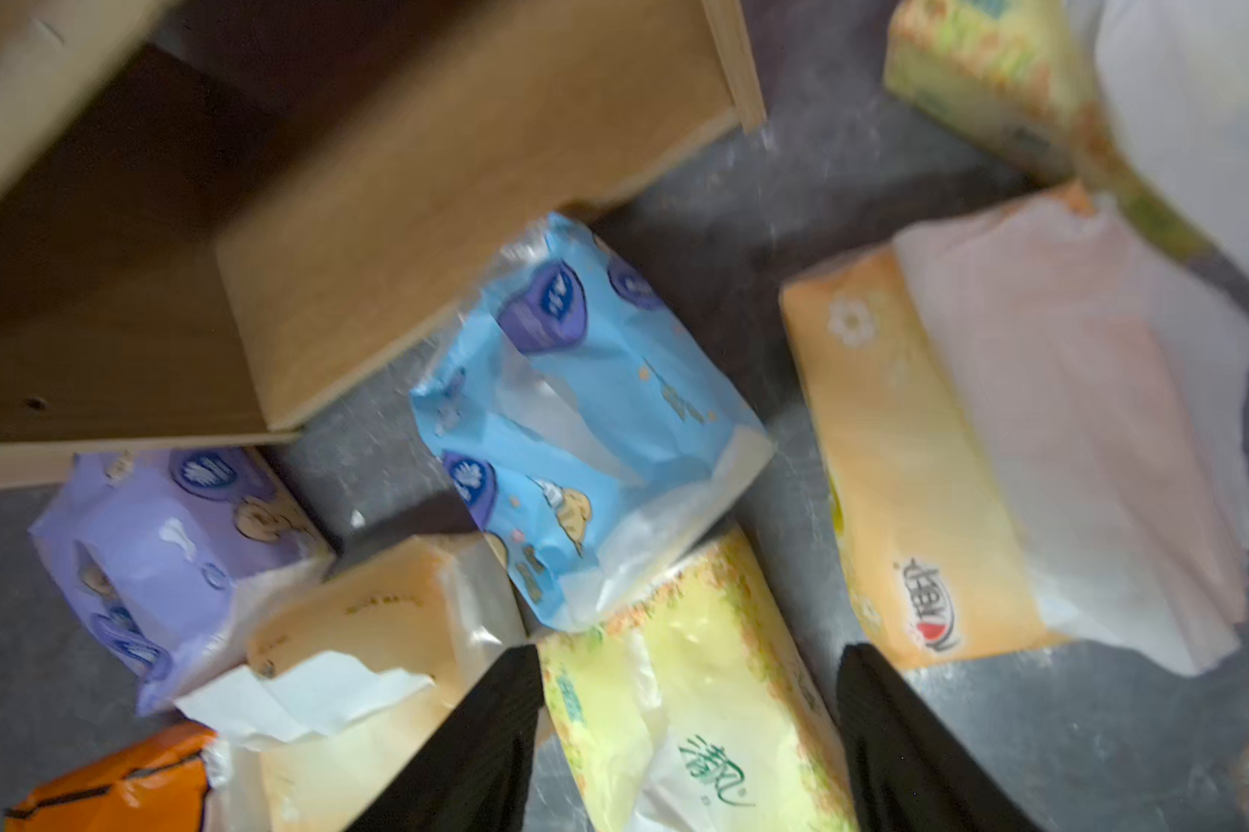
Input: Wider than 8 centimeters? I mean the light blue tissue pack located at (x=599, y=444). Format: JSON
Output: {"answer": true}
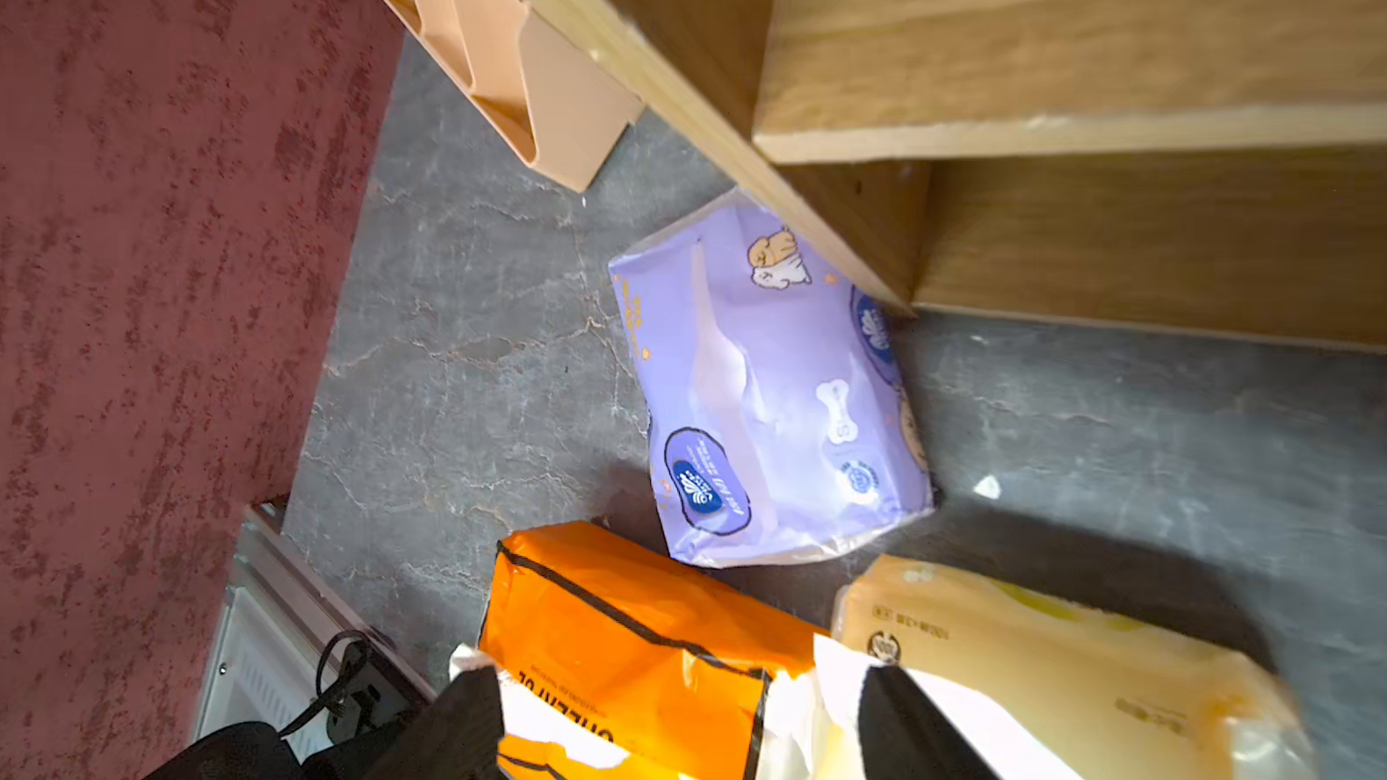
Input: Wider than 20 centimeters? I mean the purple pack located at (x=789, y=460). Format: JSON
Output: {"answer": false}
